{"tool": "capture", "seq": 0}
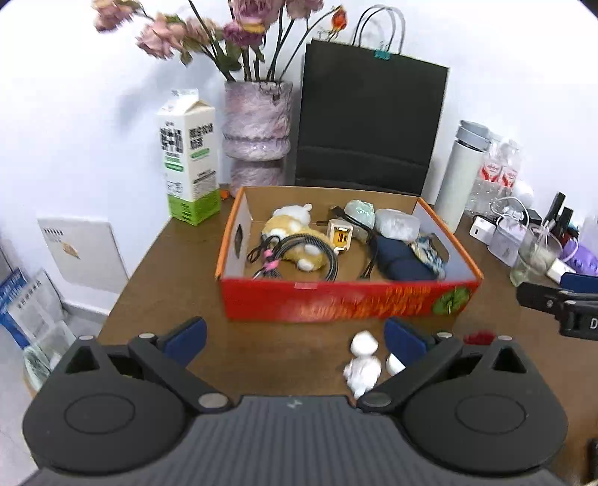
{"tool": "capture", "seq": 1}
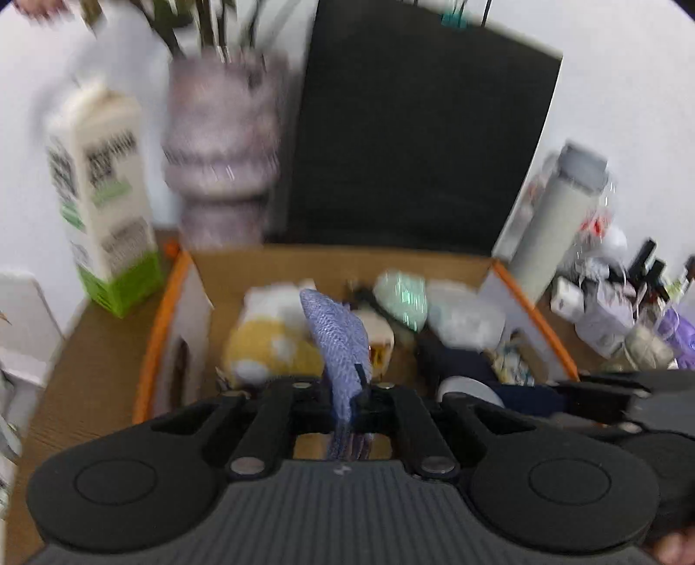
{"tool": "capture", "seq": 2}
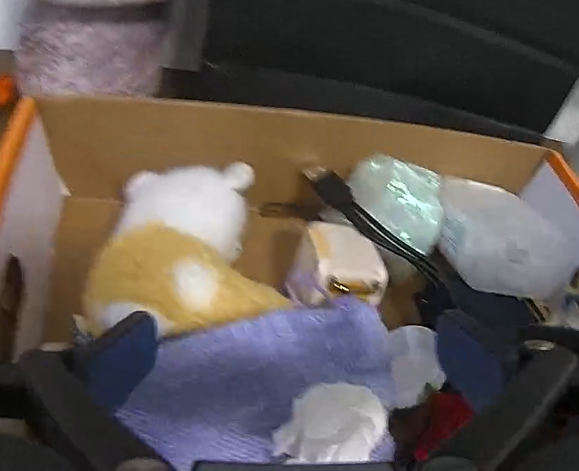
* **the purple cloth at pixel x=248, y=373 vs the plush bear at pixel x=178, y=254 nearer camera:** the purple cloth
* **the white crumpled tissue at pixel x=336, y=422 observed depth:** 16.5 centimeters
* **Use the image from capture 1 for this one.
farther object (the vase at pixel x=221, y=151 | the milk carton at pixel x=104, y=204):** the vase
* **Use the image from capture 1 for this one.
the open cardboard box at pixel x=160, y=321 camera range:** 20.0 centimeters
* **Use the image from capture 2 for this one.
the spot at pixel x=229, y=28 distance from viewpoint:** 29.1 centimeters
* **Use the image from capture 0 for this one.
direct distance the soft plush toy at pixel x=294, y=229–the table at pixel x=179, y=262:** 18.0 centimeters
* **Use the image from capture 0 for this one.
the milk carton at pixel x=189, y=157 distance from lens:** 40.0 centimeters
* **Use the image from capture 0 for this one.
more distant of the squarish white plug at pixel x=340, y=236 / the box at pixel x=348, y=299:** the squarish white plug
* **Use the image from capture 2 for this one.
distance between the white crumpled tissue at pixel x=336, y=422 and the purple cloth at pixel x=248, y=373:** 3.4 centimeters
